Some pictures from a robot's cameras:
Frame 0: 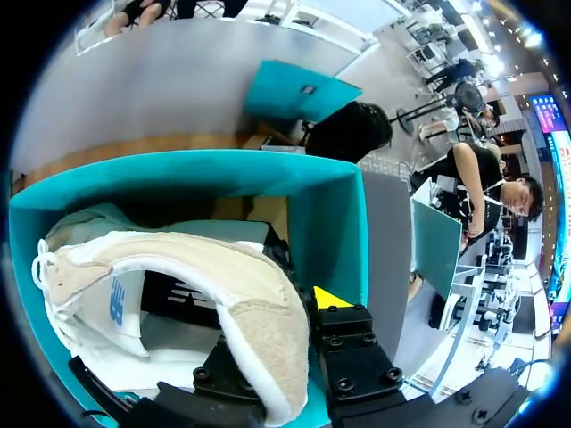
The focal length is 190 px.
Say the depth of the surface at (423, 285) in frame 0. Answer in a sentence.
Seen from the camera, the surface at (423, 285) in frame 0 lies at a depth of 181.9 cm.
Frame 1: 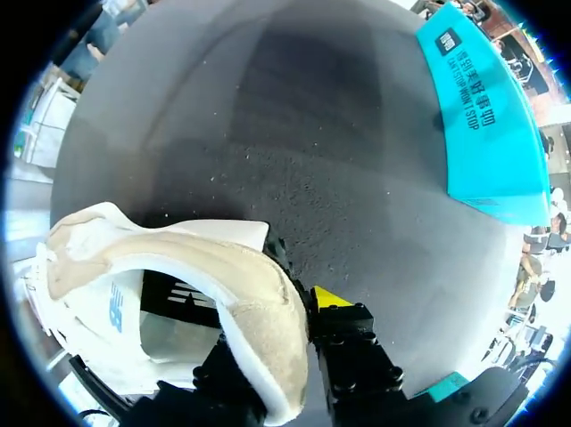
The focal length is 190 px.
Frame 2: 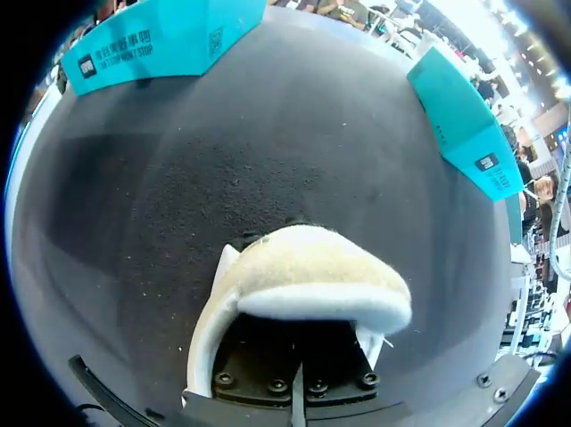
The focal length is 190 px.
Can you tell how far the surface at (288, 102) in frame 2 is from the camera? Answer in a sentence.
The distance from the camera to the surface at (288, 102) in frame 2 is 19.0 cm.
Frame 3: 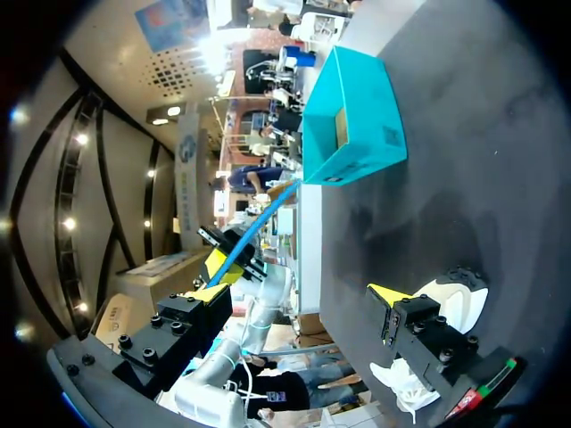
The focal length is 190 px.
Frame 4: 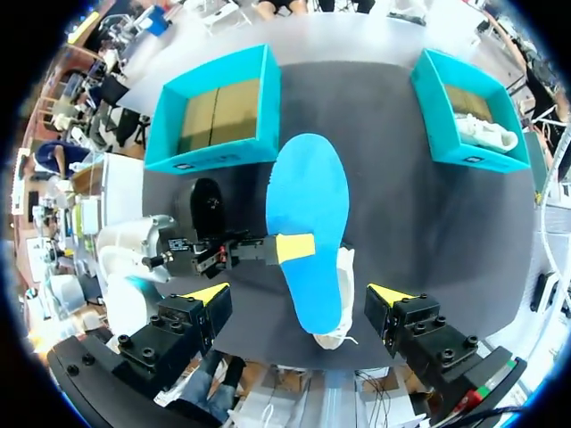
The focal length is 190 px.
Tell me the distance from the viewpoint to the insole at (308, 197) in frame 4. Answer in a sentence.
The camera is separated from the insole at (308, 197) in frame 4 by 19.4 cm.
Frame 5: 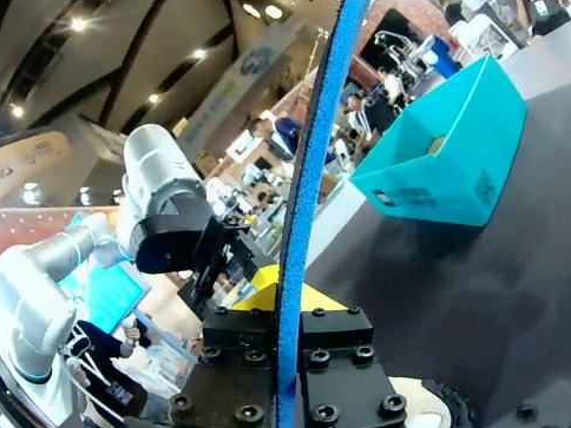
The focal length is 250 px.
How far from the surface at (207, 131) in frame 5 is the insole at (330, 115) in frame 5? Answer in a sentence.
The Euclidean distance from the insole at (330, 115) in frame 5 to the surface at (207, 131) in frame 5 measures 712.6 cm.
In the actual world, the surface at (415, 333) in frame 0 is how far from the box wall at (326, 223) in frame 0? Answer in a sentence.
Taking depth into account, the surface at (415, 333) in frame 0 and the box wall at (326, 223) in frame 0 are 276.4 cm apart.
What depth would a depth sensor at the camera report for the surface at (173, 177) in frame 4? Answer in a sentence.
The surface at (173, 177) in frame 4 is at a depth of 52.4 cm.
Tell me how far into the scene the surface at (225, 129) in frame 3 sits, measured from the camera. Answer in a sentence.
The surface at (225, 129) in frame 3 has a depth from the camera of 574.8 cm.
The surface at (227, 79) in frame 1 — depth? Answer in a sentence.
In camera coordinates, the surface at (227, 79) in frame 1 has a depth of 14.2 cm.
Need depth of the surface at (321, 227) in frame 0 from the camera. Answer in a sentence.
Relative to the camera, the surface at (321, 227) in frame 0 sits at a depth of 17.9 cm.
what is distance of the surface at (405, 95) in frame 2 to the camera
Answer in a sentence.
Seen from the camera, the surface at (405, 95) in frame 2 lies at a depth of 28.7 cm.
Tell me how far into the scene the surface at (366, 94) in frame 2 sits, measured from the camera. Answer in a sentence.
In camera coordinates, the surface at (366, 94) in frame 2 has a depth of 24.0 cm.
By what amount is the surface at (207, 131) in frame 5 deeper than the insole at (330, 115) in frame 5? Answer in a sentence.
Depth-wise, the surface at (207, 131) in frame 5 exceeds the insole at (330, 115) in frame 5 by 639.3 cm.
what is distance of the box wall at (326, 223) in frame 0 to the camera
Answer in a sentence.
The camera sees the box wall at (326, 223) in frame 0 at a depth of 17.2 cm.
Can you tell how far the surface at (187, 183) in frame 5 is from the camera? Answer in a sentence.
The distance from the camera to the surface at (187, 183) in frame 5 is 30.5 cm.
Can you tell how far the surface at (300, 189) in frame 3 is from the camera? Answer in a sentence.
The surface at (300, 189) in frame 3 appears at a camera distance of 136.5 cm.
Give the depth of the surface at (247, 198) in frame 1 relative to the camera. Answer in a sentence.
The camera is separated from the surface at (247, 198) in frame 1 by 15.0 cm.
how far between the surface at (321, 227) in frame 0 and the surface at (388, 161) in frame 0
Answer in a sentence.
Measured in 3D, the distance from the surface at (321, 227) in frame 0 to the surface at (388, 161) in frame 0 is 167.7 cm.
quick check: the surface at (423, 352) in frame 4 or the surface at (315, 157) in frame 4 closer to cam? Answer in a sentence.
The surface at (423, 352) in frame 4 and the surface at (315, 157) in frame 4 differ in depth, and the closer of them is the surface at (423, 352) in frame 4.
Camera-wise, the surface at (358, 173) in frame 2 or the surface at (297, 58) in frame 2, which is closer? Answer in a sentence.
From the camera's viewpoint, the closer of the surface at (358, 173) in frame 2 and the surface at (297, 58) in frame 2 is the surface at (358, 173) in frame 2.
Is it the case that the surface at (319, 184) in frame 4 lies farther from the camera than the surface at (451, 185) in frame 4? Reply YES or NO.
NO
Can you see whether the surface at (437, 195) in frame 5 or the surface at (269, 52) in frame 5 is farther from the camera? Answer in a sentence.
Looking at the surface at (437, 195) in frame 5 and the surface at (269, 52) in frame 5, the one further back is the surface at (269, 52) in frame 5.
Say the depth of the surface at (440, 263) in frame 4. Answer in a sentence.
The range from the camera to the surface at (440, 263) in frame 4 is 39.4 cm.
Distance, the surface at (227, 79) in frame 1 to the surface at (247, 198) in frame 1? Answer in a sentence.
The segment joining the surface at (227, 79) in frame 1 and the surface at (247, 198) in frame 1 has a length of 12.9 cm.
